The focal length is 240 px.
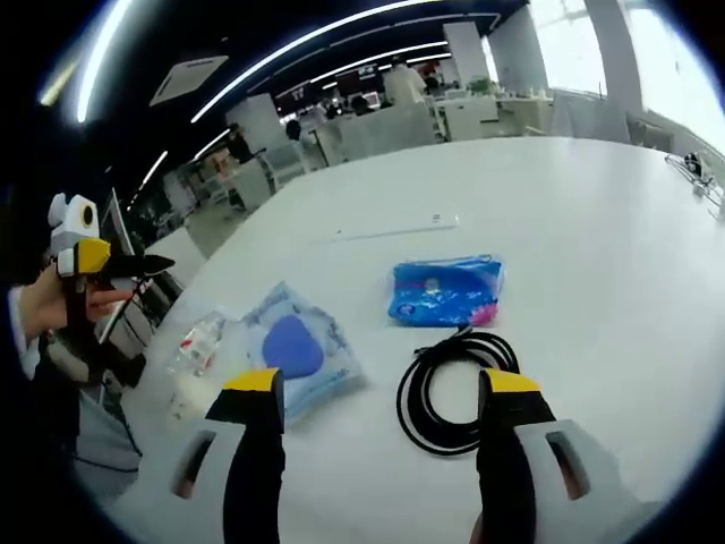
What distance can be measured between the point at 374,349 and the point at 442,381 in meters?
0.085

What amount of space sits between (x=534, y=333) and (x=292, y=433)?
0.895ft

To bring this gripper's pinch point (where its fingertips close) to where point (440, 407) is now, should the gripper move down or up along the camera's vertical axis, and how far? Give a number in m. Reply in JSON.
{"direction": "down", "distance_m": 0.073}

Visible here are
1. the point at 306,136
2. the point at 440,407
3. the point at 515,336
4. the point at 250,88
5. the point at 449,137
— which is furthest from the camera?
the point at 250,88

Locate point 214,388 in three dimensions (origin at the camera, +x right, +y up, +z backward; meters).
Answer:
(-0.238, -0.182, -0.260)

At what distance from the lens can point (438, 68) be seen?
12.686 feet

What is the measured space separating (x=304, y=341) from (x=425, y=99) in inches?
107.39

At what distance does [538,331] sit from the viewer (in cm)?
20.1

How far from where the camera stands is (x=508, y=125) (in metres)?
2.725

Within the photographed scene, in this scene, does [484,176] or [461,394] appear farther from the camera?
[484,176]

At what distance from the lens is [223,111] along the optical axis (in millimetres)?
3740

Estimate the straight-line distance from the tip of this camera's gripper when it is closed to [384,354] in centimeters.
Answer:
12.6

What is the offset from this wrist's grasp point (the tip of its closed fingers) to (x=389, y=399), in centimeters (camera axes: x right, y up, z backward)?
(0.2, -7.4, -7.7)

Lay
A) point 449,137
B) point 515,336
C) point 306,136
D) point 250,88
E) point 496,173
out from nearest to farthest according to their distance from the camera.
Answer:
point 515,336, point 496,173, point 449,137, point 306,136, point 250,88

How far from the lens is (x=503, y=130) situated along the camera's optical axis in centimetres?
288.7

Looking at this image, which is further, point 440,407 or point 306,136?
point 306,136

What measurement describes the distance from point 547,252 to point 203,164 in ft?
18.946

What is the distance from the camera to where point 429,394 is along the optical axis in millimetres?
196

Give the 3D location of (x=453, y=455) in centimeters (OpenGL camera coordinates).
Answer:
(6.1, -14.8, -13.5)

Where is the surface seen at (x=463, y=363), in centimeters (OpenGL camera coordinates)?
(8.7, -9.6, -20.9)

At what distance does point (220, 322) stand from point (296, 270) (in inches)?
6.75

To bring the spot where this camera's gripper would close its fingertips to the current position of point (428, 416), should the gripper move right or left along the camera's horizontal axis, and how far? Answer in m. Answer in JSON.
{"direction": "right", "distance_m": 0.034}

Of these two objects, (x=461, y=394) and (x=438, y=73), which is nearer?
(x=461, y=394)

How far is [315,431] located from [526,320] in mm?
250

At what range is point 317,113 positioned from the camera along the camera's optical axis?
2.966 metres

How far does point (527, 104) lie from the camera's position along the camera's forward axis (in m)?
2.091

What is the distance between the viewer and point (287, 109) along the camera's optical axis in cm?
278.3
